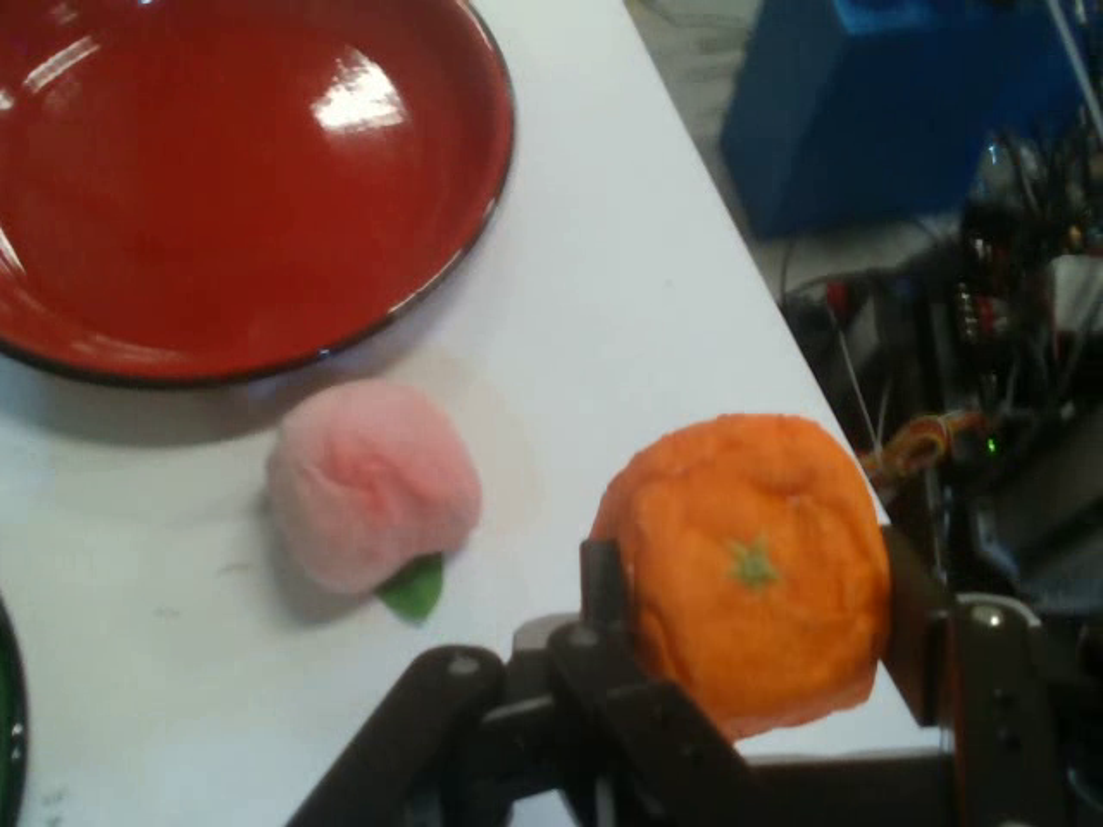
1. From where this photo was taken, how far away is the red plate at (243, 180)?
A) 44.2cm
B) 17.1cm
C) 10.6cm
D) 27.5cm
A
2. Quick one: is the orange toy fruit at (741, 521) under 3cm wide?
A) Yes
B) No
B
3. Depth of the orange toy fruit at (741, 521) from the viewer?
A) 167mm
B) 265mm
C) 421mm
A
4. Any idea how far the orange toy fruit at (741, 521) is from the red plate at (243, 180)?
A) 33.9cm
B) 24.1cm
A
